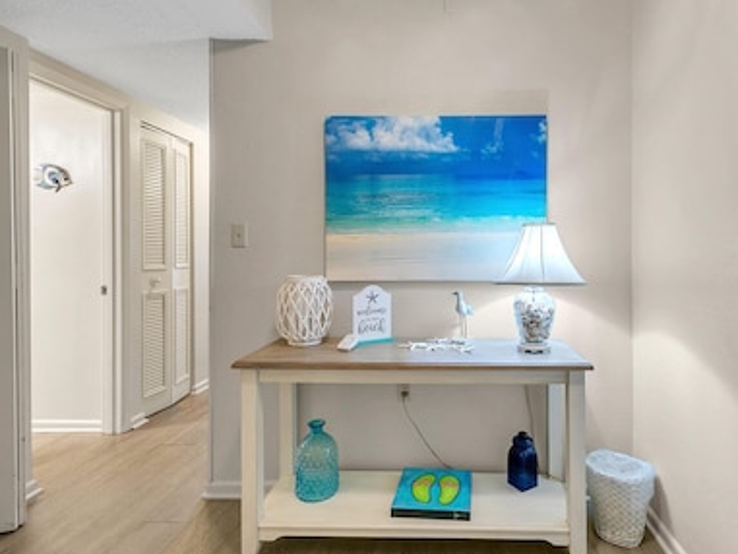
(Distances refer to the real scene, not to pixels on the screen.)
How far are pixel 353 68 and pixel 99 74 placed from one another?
1565mm

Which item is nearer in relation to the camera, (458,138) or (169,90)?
(458,138)

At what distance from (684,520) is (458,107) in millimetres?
1826

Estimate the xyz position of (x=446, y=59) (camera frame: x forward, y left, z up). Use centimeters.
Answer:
(225, -36, 95)

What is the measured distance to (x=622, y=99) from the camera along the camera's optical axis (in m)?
2.13

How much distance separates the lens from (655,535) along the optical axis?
1847mm

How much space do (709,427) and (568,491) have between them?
529 millimetres

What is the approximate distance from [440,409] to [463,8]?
1.76m

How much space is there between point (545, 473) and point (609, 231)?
1.09m

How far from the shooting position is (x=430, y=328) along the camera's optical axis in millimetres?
2290

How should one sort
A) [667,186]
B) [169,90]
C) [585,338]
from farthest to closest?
[169,90] → [585,338] → [667,186]

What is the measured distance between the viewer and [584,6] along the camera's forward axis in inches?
84.9

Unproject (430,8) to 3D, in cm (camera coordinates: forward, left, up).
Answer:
(226, -29, 117)

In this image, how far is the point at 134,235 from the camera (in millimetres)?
3507

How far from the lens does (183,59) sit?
9.10 ft

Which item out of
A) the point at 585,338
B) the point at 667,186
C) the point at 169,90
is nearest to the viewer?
the point at 667,186

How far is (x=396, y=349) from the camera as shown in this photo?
204 cm

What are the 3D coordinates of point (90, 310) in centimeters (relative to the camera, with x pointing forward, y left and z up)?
(349, 167, -21)

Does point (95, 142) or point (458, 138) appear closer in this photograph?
point (458, 138)

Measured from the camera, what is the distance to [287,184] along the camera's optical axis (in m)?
2.39

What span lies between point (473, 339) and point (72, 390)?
2655mm

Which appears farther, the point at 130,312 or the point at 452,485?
the point at 130,312

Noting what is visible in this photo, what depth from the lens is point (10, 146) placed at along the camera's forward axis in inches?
93.2
